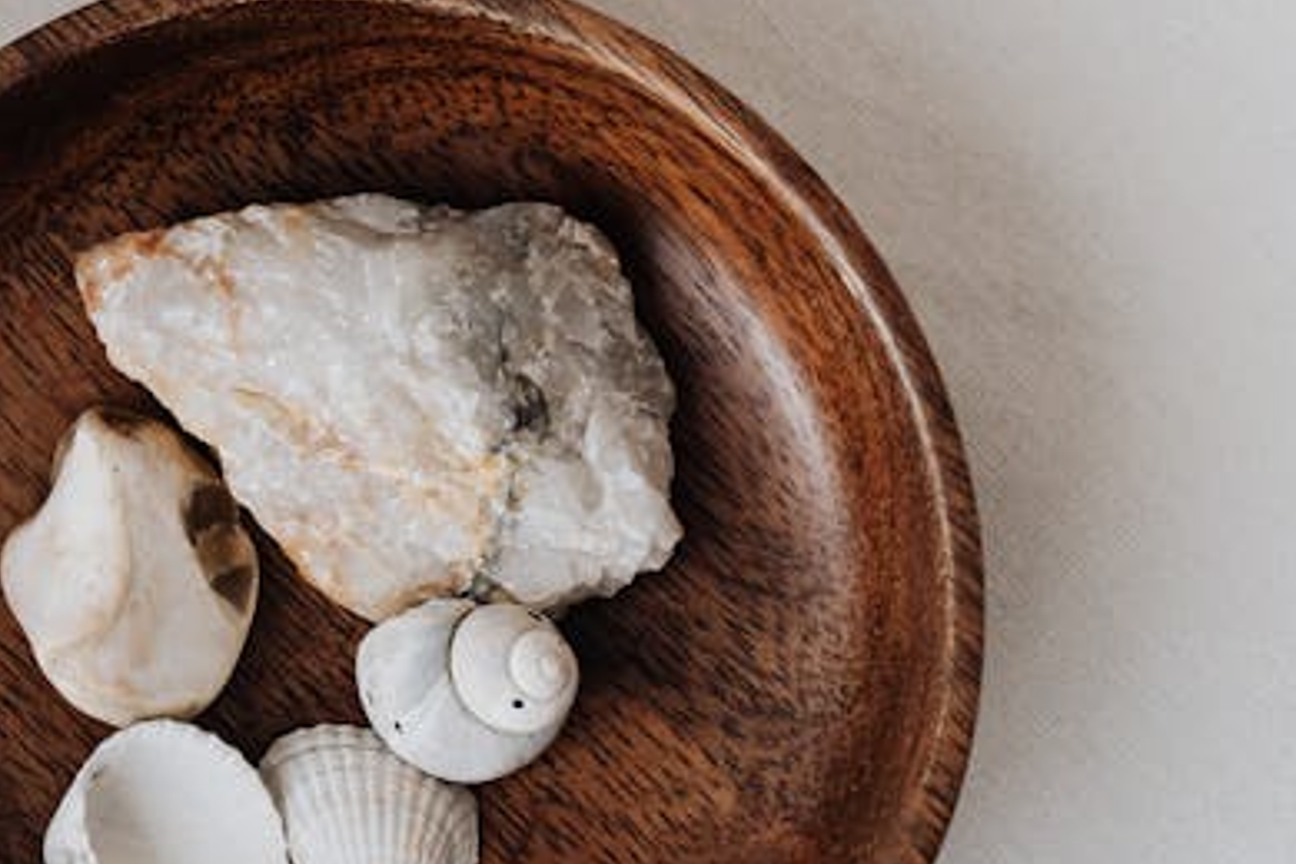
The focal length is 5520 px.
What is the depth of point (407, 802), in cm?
52.9
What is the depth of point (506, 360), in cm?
52.8
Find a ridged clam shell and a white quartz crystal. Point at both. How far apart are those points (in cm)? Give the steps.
Ridged clam shell: at (171, 842), depth ≈ 53.2 cm
White quartz crystal: at (407, 390), depth ≈ 52.9 cm
Difference across the image ≈ 4.9 cm
Depth difference = 53.2 − 52.9 = 0.3 cm
Total distance = √(difference across the image² + depth difference²) = √(4.9² + 0.3²) = 4.9 cm
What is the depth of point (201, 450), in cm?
54.1
